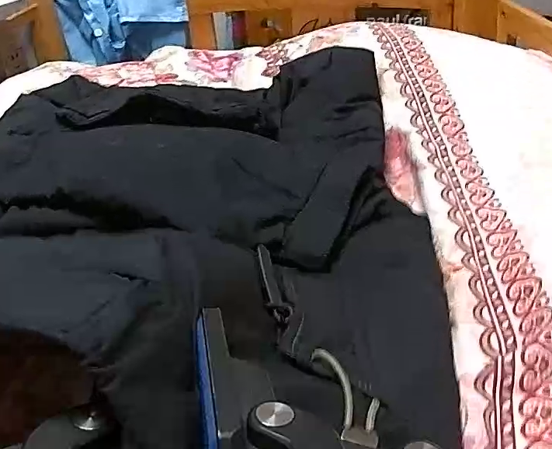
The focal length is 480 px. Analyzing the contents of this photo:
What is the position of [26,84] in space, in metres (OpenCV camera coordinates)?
(-0.412, -0.237, 0.694)

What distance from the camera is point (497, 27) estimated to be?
0.76 m

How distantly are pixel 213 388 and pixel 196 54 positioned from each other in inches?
28.95

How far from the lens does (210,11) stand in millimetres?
791

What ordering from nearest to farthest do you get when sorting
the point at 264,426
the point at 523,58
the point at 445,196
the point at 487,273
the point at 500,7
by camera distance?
the point at 264,426 → the point at 487,273 → the point at 445,196 → the point at 523,58 → the point at 500,7

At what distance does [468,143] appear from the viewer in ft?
1.49

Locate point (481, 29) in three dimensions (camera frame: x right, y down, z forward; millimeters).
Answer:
(391, -341, 759)

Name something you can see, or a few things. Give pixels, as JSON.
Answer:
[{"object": "collar", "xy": [341, 95]}]

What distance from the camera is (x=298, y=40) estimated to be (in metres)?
0.67

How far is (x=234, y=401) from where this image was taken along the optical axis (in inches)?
3.30

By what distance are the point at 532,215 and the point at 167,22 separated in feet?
3.42

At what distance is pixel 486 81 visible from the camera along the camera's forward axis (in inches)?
19.96

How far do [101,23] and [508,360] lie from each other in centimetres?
119.2

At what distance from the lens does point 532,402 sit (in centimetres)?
24.3

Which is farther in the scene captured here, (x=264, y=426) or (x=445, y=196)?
(x=445, y=196)

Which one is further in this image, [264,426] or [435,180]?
[435,180]

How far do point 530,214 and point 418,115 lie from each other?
0.596 ft

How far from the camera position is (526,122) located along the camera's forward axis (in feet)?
1.47
